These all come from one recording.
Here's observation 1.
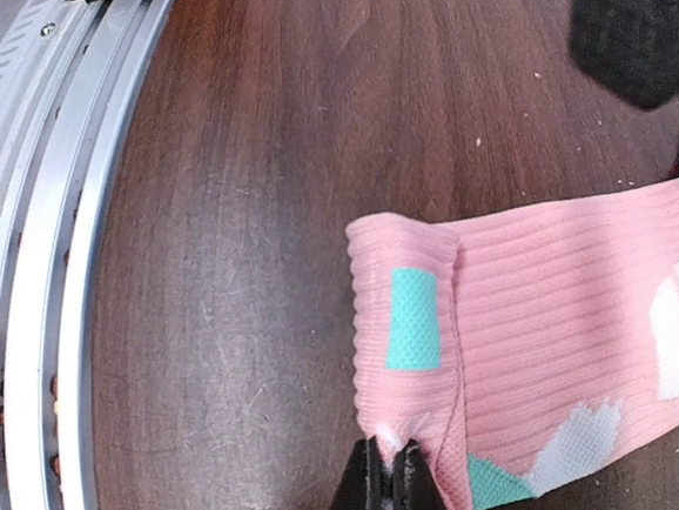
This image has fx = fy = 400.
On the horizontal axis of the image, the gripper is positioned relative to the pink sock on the left.
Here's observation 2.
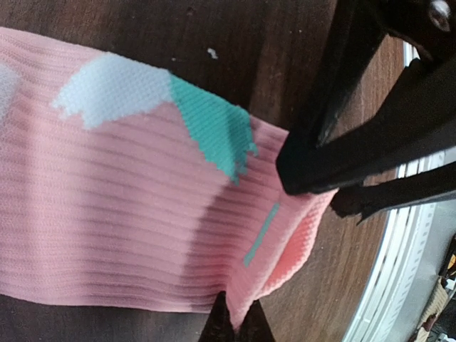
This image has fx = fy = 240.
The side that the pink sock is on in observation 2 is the left.
